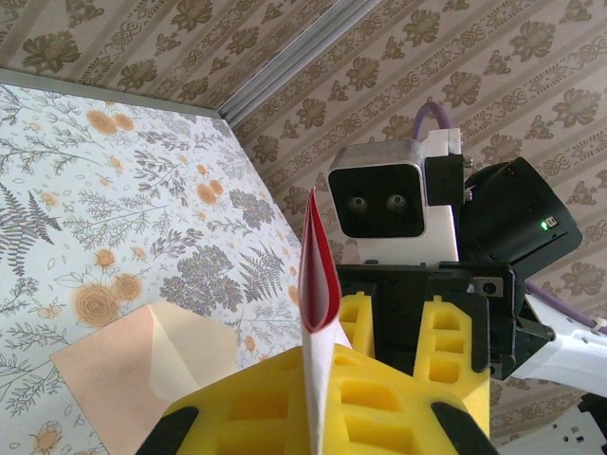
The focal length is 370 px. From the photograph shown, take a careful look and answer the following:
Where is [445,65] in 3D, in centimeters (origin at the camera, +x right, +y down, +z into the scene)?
(26.5, -31.1, 70.2)

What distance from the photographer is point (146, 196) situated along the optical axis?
49.5 centimetres

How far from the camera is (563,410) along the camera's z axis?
2.248 feet

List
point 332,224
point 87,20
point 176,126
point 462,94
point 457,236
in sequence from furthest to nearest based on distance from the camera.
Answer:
point 332,224 → point 462,94 → point 176,126 → point 87,20 → point 457,236

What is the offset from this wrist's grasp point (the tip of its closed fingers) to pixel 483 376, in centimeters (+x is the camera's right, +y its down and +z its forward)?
(6.0, 1.8, 3.5)

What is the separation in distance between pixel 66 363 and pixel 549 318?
1.337 ft

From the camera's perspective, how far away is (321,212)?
0.84m

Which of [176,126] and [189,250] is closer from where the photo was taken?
[189,250]

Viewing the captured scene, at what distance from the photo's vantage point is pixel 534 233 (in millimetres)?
226

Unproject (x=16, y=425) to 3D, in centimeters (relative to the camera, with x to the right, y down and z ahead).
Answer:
(-21.2, 14.4, 26.8)

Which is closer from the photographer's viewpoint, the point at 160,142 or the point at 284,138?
the point at 160,142

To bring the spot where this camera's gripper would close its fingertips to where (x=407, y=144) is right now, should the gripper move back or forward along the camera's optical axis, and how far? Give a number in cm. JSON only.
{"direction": "forward", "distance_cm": 7.3}

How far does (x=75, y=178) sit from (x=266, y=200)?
40.1 centimetres

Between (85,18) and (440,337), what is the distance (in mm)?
530

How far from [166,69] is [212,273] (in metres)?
0.36

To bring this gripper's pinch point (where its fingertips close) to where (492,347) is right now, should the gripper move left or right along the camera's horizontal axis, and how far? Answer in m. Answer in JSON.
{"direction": "right", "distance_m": 0.089}

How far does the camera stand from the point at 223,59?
26.90 inches

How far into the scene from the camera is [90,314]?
35.3cm

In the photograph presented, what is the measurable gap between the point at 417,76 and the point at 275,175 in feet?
1.21

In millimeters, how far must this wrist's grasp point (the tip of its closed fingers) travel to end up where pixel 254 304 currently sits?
483

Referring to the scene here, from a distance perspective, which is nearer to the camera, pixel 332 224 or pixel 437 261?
pixel 437 261

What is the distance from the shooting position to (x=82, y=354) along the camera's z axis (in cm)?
32.7

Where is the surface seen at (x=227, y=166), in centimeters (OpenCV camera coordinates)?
(-15.4, -12.0, 71.5)

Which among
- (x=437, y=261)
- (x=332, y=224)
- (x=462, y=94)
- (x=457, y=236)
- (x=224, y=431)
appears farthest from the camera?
(x=332, y=224)

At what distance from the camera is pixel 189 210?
55.3cm

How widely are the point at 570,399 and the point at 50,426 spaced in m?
0.81

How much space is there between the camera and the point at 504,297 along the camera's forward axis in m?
0.18
